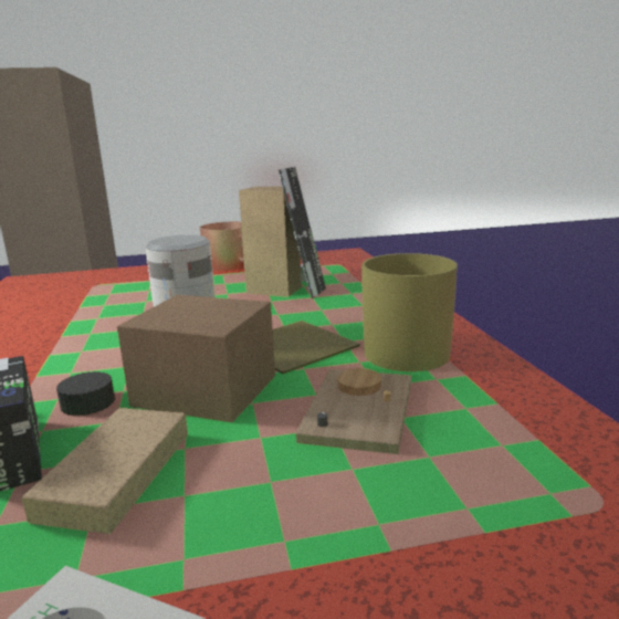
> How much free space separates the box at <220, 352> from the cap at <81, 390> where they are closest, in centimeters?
About 2 centimeters
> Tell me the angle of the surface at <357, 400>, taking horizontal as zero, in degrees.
About 2 degrees
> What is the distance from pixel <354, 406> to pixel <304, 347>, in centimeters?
About 15 centimeters
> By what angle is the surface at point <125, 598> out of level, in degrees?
About 0 degrees
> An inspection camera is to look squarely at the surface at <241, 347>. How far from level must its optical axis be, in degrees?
About 0 degrees
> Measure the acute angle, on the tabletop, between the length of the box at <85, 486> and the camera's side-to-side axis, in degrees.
About 78 degrees
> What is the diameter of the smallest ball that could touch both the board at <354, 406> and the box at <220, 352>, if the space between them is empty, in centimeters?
About 5 centimeters
